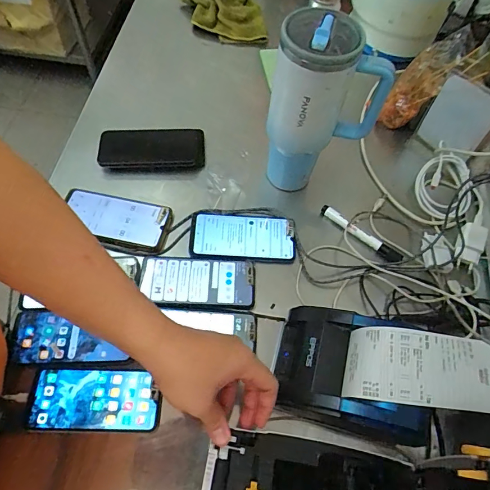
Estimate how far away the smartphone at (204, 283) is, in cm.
56.7
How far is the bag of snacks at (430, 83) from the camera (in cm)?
65.3
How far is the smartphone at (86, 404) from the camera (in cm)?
49.4
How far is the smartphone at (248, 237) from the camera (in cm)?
60.1
